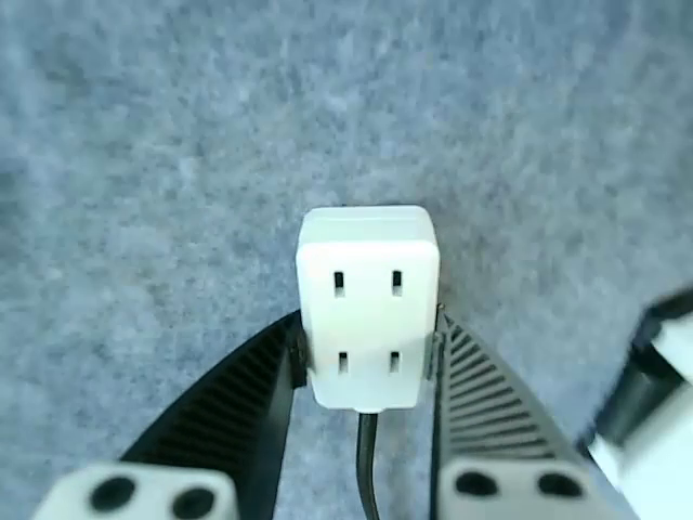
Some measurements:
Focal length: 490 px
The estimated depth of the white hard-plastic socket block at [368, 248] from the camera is 10.3 cm.
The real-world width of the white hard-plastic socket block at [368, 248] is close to 3.1 cm.
